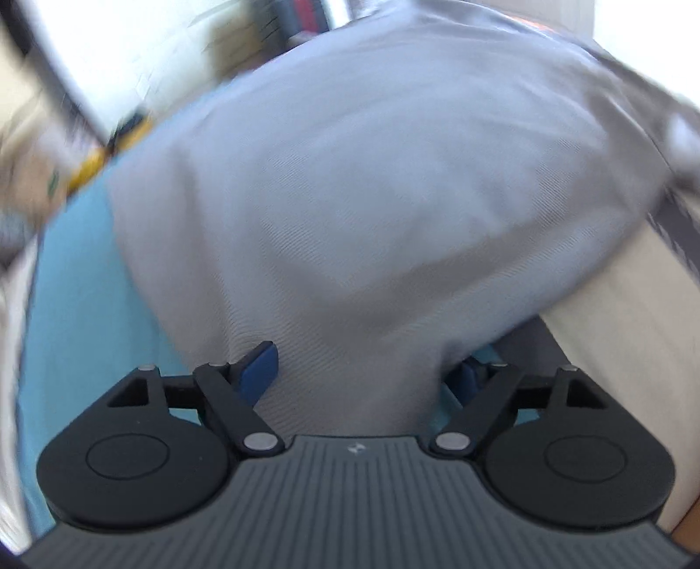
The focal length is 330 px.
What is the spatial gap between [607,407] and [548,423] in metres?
0.024

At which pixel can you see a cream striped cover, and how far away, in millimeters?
(613, 350), 130 millimeters

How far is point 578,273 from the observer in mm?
150

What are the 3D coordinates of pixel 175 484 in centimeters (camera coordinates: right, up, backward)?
(-3.3, -3.8, -4.4)

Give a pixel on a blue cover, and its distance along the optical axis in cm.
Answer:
(75, 307), 25.0 cm

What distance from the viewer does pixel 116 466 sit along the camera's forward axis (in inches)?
1.69

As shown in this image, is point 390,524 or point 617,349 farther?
point 617,349

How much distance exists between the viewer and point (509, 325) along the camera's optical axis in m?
0.143

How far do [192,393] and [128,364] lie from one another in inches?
6.24

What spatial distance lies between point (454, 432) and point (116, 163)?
60.1cm

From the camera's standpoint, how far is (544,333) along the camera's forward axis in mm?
143

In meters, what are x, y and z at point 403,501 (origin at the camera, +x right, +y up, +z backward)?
(0.008, -0.039, -0.045)

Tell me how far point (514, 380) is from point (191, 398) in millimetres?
100

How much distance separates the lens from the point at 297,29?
92.8cm

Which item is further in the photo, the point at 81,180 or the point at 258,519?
the point at 81,180

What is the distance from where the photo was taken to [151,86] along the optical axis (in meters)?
1.297

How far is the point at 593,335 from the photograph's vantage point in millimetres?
138

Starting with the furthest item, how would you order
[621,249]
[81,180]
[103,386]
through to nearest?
[81,180], [103,386], [621,249]

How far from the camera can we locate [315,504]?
45 millimetres
